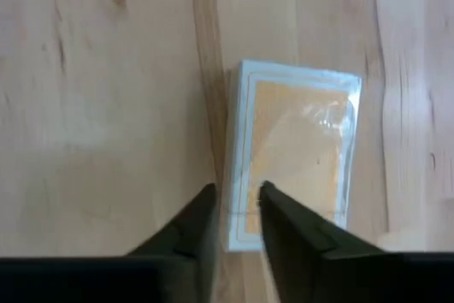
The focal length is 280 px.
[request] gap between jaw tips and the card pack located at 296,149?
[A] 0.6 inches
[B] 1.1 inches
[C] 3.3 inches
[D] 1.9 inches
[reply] [D]
